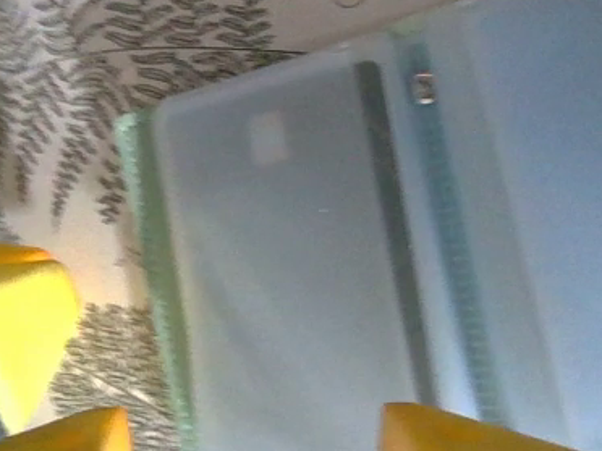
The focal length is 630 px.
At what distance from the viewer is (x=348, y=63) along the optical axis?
13.7 cm

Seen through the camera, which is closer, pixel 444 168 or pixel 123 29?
pixel 444 168

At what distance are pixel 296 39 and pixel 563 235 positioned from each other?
7.1 cm

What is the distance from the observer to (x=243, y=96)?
0.15 m

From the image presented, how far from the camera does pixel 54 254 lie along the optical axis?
0.19m

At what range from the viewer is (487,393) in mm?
127

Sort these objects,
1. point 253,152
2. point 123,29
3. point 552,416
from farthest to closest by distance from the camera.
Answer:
point 123,29
point 253,152
point 552,416

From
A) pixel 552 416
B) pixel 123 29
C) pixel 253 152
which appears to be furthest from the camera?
pixel 123 29

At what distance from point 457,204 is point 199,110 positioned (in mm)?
66

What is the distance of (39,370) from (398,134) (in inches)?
3.85

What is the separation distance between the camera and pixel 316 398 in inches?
5.67

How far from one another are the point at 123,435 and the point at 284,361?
0.06 metres

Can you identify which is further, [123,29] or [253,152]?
[123,29]

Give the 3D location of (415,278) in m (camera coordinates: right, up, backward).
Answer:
(0.023, -0.011, -0.132)

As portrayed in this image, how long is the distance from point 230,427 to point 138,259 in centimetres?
5.2

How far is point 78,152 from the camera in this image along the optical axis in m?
0.18

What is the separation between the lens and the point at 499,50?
125 mm

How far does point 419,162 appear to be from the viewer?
13.2 cm

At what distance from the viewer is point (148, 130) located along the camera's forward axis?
16.4 cm

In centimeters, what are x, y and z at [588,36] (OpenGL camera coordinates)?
(5.2, 3.5, -11.7)

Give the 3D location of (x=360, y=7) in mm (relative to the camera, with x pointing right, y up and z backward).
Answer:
(13, 48, -138)

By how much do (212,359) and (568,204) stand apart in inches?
3.48

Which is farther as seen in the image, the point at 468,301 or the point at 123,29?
the point at 123,29
